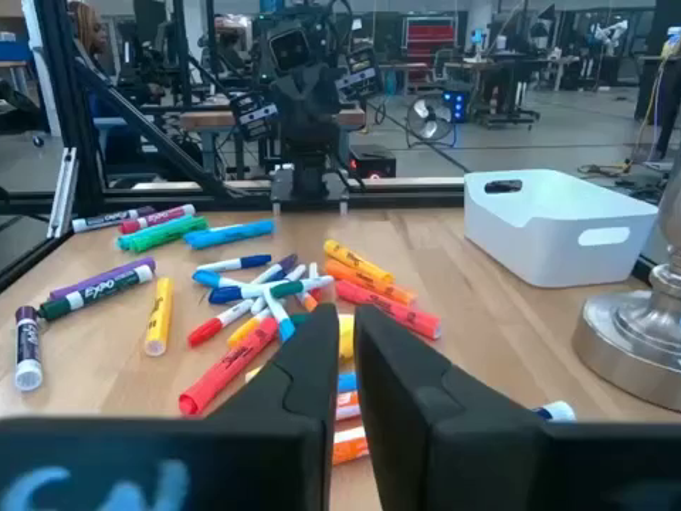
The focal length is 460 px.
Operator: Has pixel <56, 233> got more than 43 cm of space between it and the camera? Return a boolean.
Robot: True
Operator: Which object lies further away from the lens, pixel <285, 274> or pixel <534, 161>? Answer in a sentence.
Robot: The more distant is pixel <534, 161>.
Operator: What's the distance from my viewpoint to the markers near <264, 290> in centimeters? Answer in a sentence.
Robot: The camera is 45.5 cm from the markers near <264, 290>.
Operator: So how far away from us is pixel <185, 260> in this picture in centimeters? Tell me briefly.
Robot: Around 55.8 cm.
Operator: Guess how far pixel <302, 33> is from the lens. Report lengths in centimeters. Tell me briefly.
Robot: Roughly 53.2 cm.
